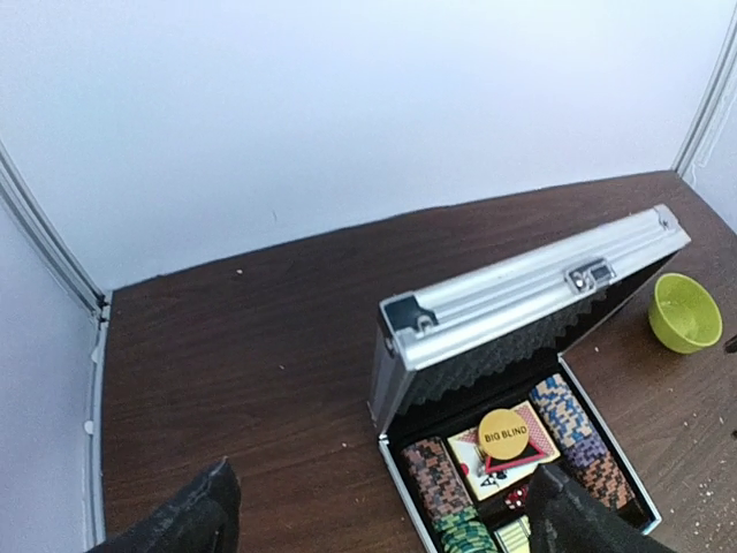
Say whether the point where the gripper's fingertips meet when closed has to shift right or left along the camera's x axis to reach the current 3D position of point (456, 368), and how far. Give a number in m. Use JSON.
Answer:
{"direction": "right", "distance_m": 0.053}

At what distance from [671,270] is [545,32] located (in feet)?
1.31

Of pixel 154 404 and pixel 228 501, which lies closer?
pixel 228 501

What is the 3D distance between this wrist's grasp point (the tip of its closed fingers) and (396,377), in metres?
0.07

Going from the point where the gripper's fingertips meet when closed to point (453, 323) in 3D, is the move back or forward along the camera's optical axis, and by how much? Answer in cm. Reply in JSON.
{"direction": "forward", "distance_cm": 6.3}

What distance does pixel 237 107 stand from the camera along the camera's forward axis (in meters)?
0.37

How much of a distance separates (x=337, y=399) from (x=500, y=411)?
16.2 centimetres

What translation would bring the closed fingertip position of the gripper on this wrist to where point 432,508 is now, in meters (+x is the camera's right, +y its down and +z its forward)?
(0.043, 0.128, 0.189)

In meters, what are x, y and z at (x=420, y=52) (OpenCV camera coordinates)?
(0.048, -0.270, 0.387)

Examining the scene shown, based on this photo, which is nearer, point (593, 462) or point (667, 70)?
point (593, 462)

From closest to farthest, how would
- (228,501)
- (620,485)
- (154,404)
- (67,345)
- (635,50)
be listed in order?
(228,501) < (620,485) < (154,404) < (67,345) < (635,50)

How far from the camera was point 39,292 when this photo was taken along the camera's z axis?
359mm

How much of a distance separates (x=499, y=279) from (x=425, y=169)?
1.268ft

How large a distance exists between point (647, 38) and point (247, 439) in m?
0.79

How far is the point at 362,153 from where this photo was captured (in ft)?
1.55

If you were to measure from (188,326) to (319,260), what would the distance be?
189mm

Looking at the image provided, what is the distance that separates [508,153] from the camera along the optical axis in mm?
536

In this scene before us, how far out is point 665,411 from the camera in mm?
354

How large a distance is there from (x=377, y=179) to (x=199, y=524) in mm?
483

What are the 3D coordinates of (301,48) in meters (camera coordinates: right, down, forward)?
(-0.081, -0.249, 0.347)

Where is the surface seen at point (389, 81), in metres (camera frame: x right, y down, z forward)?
(0.013, -0.239, 0.406)

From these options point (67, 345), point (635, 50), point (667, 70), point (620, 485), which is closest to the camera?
point (620, 485)

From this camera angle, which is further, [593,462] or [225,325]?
[225,325]

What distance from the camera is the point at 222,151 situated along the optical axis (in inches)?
16.03

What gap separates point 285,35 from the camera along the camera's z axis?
0.33 metres

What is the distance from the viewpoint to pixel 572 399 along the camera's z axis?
33.1 centimetres

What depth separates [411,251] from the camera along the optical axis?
511 millimetres
